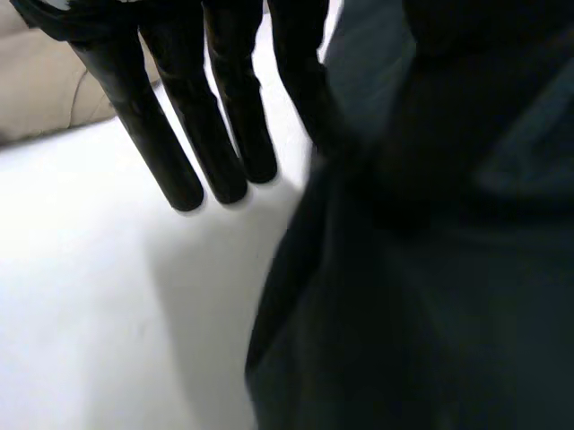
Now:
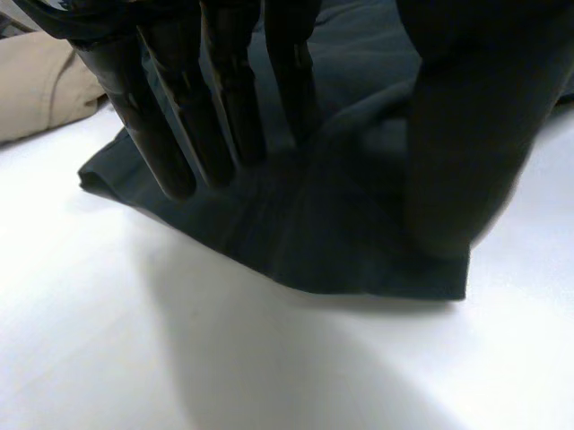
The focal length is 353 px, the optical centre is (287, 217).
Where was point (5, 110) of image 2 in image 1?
[28, 105]
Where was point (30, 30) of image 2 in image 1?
hidden
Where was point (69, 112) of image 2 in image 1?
[91, 111]
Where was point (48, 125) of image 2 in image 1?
[71, 124]
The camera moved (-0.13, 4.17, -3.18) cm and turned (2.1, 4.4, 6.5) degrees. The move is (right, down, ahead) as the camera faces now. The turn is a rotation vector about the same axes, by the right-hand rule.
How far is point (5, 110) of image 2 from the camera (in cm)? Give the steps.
In image 1: (28, 105)
Lens distortion: small
Corrected for the turn = (28, 105) rotated by (-2.1, -4.4, -6.5) degrees = (-25, 145)
Disparity in y = 145 - 110 = 35 px
Pixels from centre = 145 - 217 = -72 px
Depth = (focal length * move down - pixels from centre * move ahead) / disparity = (353 * 4.17 - (-72) * (-3.18)) / 35 = (1472.01 - 228.96) / 35 = 1243.05 / 35 = 35.5 cm
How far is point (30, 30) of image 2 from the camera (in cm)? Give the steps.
In image 1: hidden, so can't triangulate
Estimated depth ~ 41.7 cm
